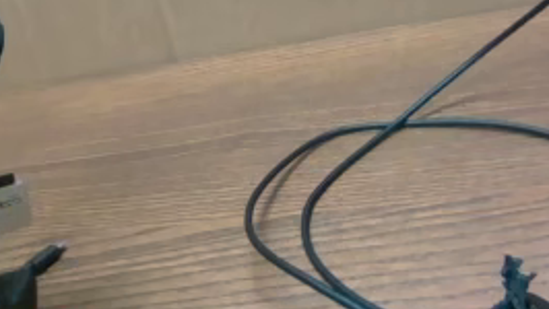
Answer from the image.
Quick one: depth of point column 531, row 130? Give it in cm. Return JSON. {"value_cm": 44.4}
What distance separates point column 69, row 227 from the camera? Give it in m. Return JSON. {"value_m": 0.450}
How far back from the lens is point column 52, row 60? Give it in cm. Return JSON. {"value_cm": 66.1}
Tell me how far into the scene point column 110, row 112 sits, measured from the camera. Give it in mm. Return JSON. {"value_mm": 586}
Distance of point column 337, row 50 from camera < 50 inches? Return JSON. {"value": true}
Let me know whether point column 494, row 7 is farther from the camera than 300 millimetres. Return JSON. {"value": true}
